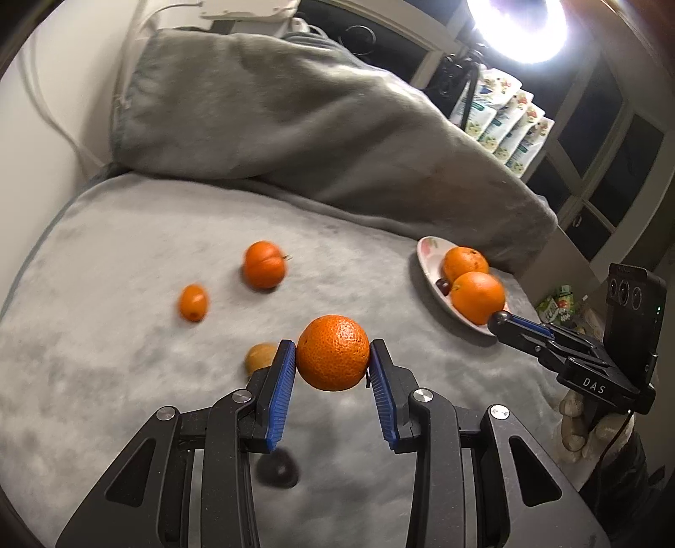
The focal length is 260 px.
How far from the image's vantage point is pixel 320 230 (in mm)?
318

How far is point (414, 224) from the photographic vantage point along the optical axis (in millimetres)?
415

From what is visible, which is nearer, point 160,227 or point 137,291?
point 137,291

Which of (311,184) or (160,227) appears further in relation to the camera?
(311,184)

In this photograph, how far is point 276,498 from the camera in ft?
0.365

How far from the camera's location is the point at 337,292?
25.6 cm

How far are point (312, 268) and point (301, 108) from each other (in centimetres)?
18.5

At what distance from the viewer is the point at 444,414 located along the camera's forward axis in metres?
0.068

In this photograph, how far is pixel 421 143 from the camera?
0.300 meters

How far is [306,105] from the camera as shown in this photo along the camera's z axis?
24.4 cm

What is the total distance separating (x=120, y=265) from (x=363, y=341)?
0.209 metres

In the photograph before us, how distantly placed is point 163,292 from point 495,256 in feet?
1.923

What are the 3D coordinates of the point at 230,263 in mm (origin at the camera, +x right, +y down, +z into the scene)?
(-93, -15, 226)

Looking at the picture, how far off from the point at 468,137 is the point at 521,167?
37.7cm

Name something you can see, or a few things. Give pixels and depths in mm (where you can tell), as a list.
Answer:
- grey pillow (295, 126): 259 mm
- tangerine (264, 265): 206 mm
- bright ring lamp (523, 25)
- grey blanket (126, 252): 178 mm
- brown kiwi (259, 356): 161 mm
- small orange fruit (193, 302): 169 mm

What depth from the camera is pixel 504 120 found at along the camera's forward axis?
42.7cm

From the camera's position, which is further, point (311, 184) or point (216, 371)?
point (311, 184)

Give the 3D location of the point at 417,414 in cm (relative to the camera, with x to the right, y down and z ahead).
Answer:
(2.8, 4.3, 7.3)
